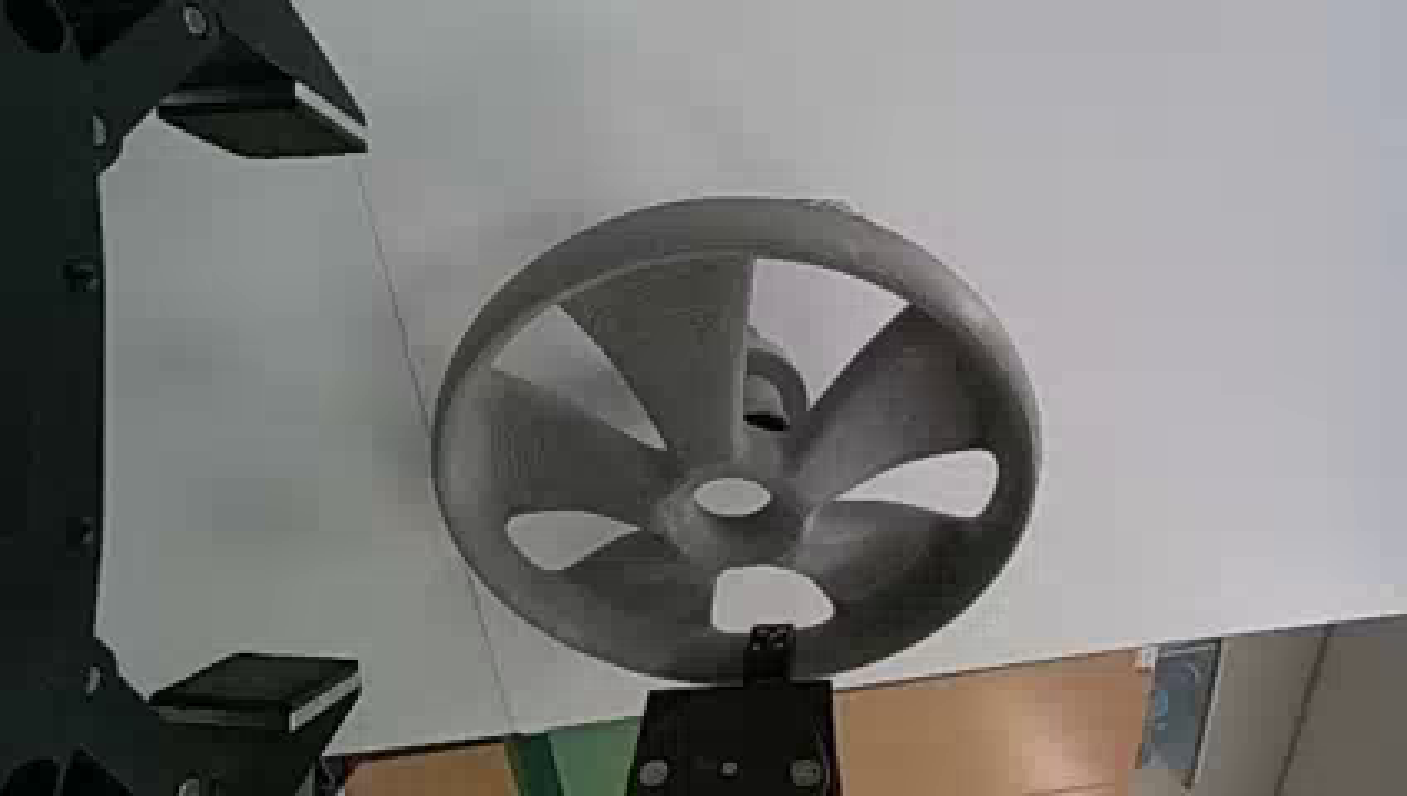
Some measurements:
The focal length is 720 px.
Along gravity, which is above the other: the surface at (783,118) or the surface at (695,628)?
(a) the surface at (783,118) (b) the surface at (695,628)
b
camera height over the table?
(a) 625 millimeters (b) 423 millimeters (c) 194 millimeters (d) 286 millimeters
b
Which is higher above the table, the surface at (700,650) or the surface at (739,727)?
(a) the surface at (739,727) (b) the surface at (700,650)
a
